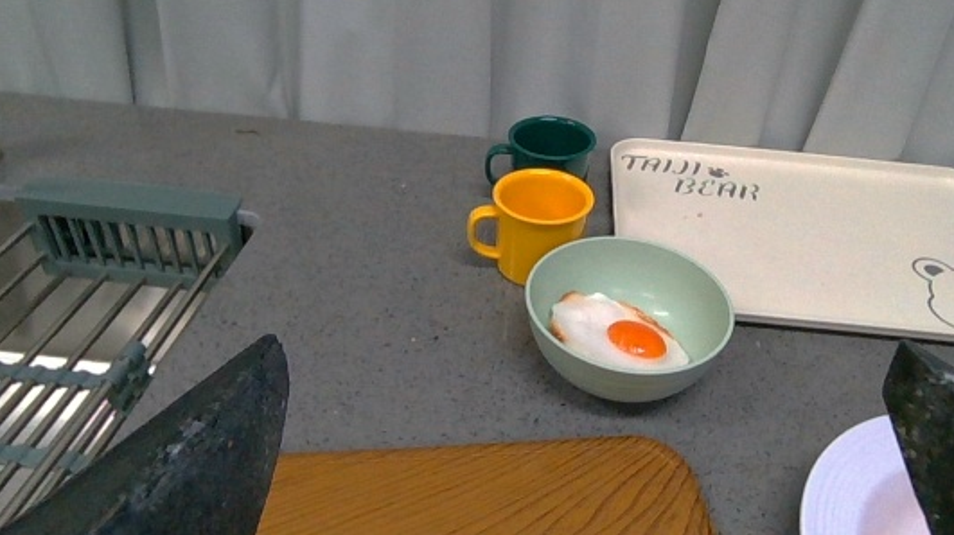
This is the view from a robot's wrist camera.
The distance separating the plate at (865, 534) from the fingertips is 347 mm.
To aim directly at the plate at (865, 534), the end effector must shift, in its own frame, down.
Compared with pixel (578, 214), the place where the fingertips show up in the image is lower.
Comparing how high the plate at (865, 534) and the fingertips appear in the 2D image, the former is lower.
